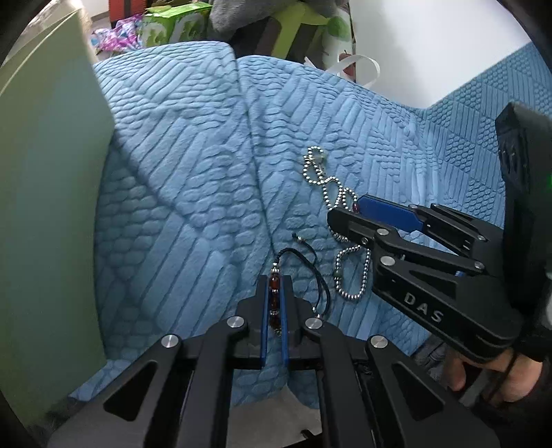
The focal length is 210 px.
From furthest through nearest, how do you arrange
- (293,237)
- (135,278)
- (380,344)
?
(293,237) → (135,278) → (380,344)

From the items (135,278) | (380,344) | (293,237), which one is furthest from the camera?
(293,237)

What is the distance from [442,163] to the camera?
0.280m

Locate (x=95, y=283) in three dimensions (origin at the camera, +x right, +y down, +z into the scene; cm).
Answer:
(-11.3, 3.5, 9.6)

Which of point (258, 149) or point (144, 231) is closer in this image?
point (144, 231)

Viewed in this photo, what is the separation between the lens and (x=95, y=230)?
0.103 m

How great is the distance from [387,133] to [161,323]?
309 millimetres

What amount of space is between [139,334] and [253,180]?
12.7 cm

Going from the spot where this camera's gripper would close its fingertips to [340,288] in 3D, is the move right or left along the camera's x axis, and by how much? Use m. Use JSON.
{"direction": "right", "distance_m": 0.049}

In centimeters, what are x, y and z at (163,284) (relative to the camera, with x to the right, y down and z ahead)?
(-6.5, 3.4, 11.1)

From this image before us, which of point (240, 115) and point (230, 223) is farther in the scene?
point (240, 115)

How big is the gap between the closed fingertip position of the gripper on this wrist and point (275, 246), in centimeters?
2.3

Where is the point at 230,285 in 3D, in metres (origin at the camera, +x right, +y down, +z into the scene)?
(-0.025, 0.035, 0.123)

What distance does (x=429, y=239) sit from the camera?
0.674 feet

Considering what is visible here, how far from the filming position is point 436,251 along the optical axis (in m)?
0.084

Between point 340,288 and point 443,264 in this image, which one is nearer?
point 443,264

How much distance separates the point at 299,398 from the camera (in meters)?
0.118

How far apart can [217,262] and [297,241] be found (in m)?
0.055

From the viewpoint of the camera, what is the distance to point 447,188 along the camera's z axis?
267 millimetres

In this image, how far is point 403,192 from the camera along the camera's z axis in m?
0.207

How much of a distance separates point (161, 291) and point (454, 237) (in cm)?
19.4

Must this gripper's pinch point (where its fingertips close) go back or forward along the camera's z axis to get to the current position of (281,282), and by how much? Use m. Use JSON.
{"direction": "back", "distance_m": 0.019}

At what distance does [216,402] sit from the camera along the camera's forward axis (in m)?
0.038

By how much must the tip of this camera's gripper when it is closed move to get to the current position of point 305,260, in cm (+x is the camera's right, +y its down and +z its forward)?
(2.2, -1.2, 1.1)

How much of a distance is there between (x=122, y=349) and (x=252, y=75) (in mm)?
253

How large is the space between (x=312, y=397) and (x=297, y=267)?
102mm

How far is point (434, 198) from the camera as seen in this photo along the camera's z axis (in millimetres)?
234
